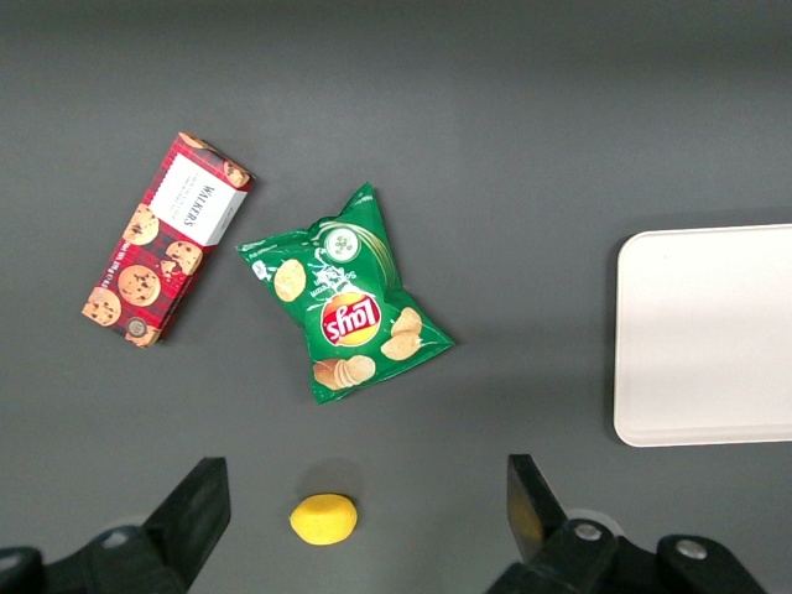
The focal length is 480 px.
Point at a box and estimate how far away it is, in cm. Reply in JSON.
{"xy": [199, 188], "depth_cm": 48.2}
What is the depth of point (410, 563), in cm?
61.0
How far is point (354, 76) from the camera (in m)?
0.503
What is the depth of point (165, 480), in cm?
59.8
